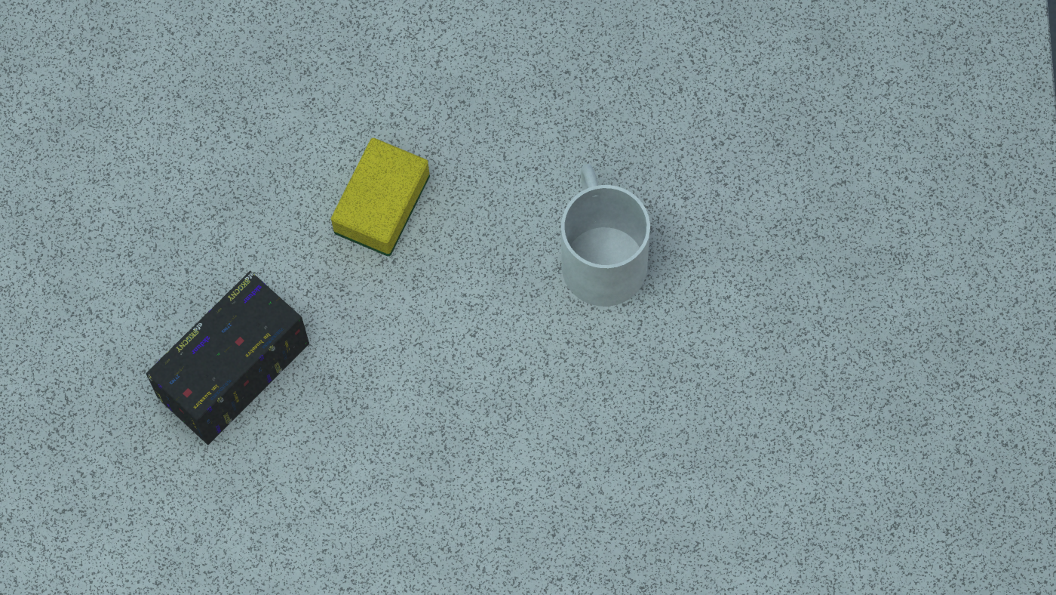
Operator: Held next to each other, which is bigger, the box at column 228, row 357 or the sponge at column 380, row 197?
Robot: The box
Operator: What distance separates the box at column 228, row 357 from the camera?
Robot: 2.42 m
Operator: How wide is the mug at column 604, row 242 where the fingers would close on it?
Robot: 0.08 m
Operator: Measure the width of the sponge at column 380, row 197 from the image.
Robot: 0.06 m
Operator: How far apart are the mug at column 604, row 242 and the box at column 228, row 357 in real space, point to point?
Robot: 0.36 m
